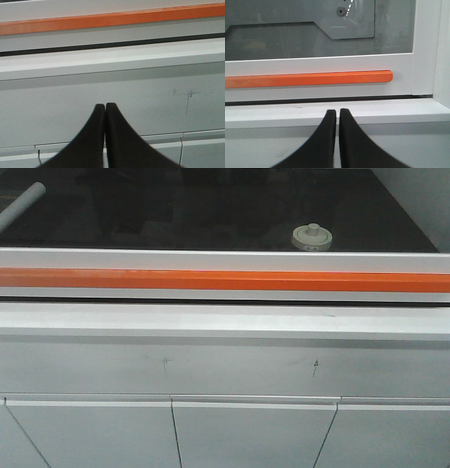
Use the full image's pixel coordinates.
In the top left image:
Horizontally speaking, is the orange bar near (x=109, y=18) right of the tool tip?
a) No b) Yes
b
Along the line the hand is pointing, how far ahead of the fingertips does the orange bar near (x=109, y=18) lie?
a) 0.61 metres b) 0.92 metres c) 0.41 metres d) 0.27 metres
d
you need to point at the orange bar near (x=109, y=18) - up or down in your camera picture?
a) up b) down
a
